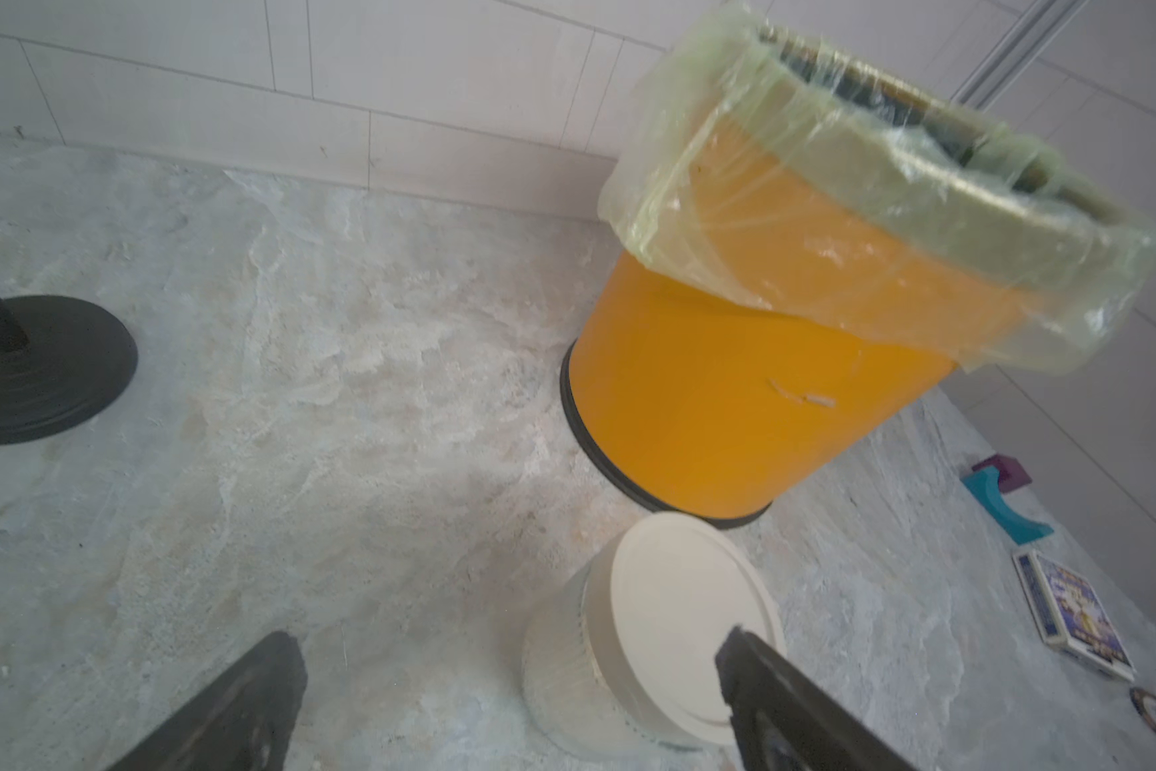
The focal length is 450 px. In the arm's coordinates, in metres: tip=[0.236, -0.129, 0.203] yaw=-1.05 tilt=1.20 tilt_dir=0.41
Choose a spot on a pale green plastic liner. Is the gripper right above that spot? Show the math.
Pale green plastic liner: at (969, 189)
Where the gripper would land: (416, 740)
Offset right in the picture: about 0.187 m
Offset up in the picture: about 0.160 m
Picture right, in the arm's axes = (cos(yaw), sin(yaw)) = (cos(-1.05), sin(-1.05)) = (0.498, -0.867)
Picture up, in the arm's axes = (-sin(yaw), cos(yaw)) = (0.867, 0.498)
Move = offset right * picture right + offset up * picture up = 0.187 * (0.498, -0.867) + 0.160 * (0.867, 0.498) = (0.232, -0.082) m
Goal = tip + move = (0.236, -0.129) + (0.232, -0.082) = (0.468, -0.211) m
Length of the move = sqrt(0.232^2 + (-0.082)^2) = 0.246 m
Lined up (within 0.02 m)? 0.246 >= 0.02, so no
